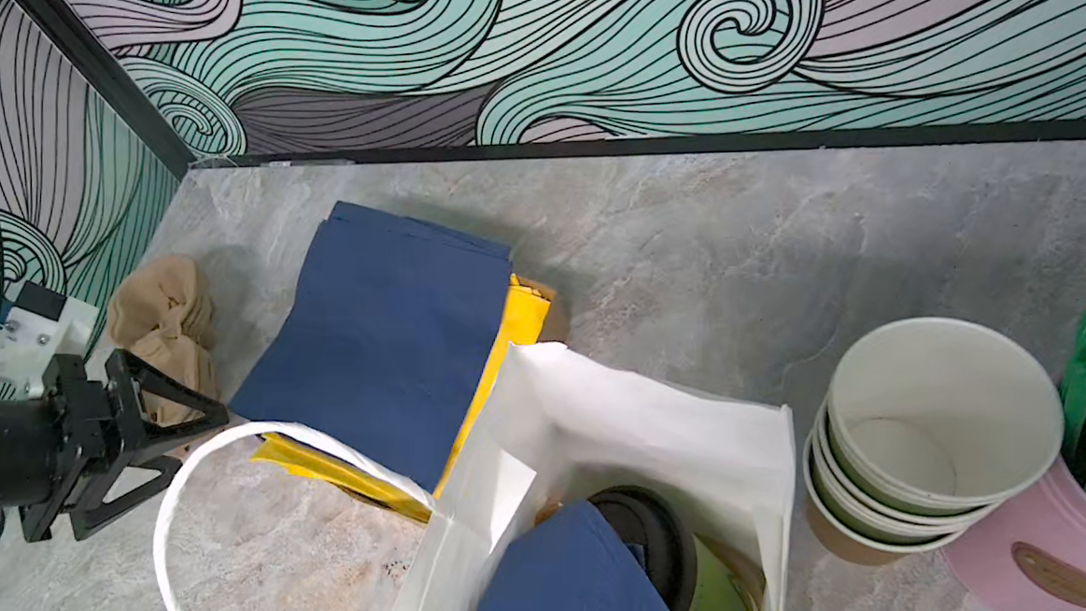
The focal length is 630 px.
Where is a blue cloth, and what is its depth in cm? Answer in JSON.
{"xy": [373, 362], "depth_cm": 55.9}
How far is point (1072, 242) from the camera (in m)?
0.469
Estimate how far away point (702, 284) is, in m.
0.548
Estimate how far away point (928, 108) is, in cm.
56.0
